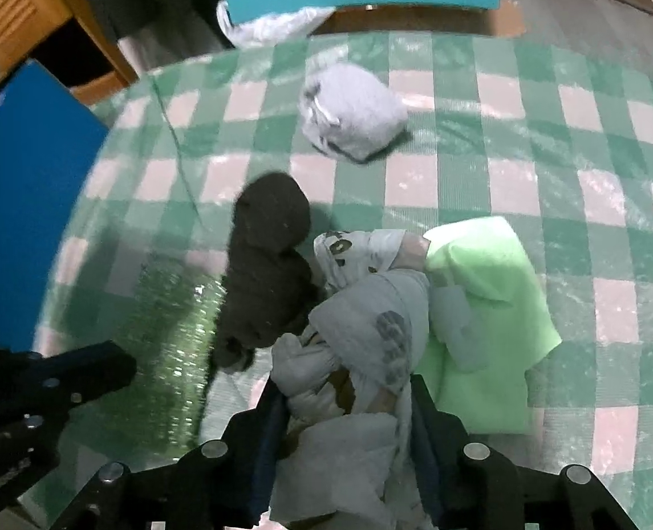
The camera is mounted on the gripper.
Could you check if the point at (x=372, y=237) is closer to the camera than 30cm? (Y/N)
Y
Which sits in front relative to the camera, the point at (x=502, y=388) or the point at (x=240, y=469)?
The point at (x=240, y=469)
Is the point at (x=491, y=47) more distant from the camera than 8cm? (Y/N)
Y
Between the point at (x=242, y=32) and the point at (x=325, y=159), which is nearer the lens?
The point at (x=325, y=159)
